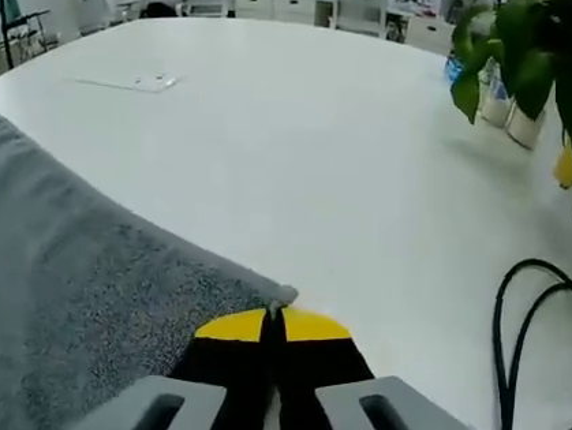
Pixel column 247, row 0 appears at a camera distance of 209.1 centimeters.
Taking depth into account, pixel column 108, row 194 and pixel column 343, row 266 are 18.6 centimeters apart.
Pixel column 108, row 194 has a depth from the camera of 20.2 centimeters.
